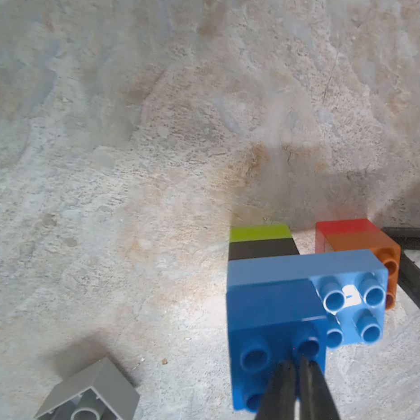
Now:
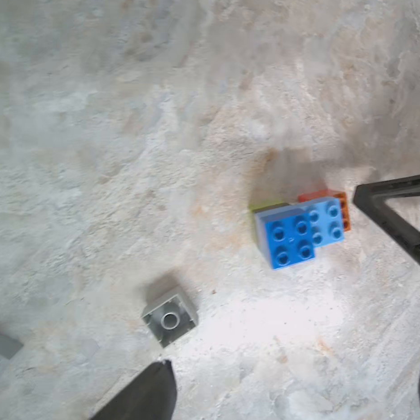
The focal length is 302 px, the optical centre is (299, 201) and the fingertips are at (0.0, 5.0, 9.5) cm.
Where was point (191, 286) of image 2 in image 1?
[129, 354]
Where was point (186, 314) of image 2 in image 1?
[109, 411]
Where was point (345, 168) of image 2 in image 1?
[387, 181]
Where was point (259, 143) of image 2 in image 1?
[237, 136]
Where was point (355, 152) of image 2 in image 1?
[407, 154]
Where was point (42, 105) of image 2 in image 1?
out of view
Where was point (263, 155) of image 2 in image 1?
[244, 157]
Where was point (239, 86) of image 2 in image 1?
[198, 28]
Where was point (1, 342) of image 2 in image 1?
out of view
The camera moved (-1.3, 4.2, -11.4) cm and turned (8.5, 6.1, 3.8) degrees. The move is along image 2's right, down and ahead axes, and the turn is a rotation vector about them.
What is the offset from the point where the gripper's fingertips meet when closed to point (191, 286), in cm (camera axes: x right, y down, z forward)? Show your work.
In image 1: (129, 354)
Lens distortion: small
With the camera's turn undone = (129, 354) rotated by (-8.5, -6.1, -3.8) degrees = (78, 444)
Shift in y = 444 - 286 = 158 px
Pixels from centre = 444 - 201 = 243 px
Depth = (focal length · move down - pixels from centre · move ahead) / shift = (302 · 4.2 - 243 · (-11.4)) / 158 = (1268.4 - (-2770.2)) / 158 = 4038.6 / 158 = 25.6 cm
Right of the camera ≈ -9.1 cm
Down from the camera ≈ 6.7 cm
From the fingertips = (right, down, depth) - fingertips = (-9.1, 6.7, 25.6) - (0.0, 5.0, 9.5) = (-9.1, 1.7, 16.1) cm
If I closed now, would that point be between the fingertips? no
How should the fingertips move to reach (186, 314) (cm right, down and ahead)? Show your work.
In image 1: (109, 411)
Lens distortion: small
With the camera's turn undone = (109, 411) rotated by (-8.5, -6.1, -3.8) degrees = (49, 525)
Shift in y = 525 - 314 = 211 px
Pixels from centre = 525 - 201 = 324 px
Depth = (focal length · move down - pixels from centre · move ahead) / shift = (302 · 4.2 - 324 · (-11.4)) / 211 = (1268.4 - (-3693.6)) / 211 = 4962 / 211 = 23.5 cm
Right of the camera ≈ -8.7 cm
Down from the camera ≈ 8.2 cm
From the fingertips = (right, down, depth) - fingertips = (-8.7, 8.2, 23.5) - (0.0, 5.0, 9.5) = (-8.7, 3.2, 14.0) cm
If I closed now, would that point be between the fingertips? no
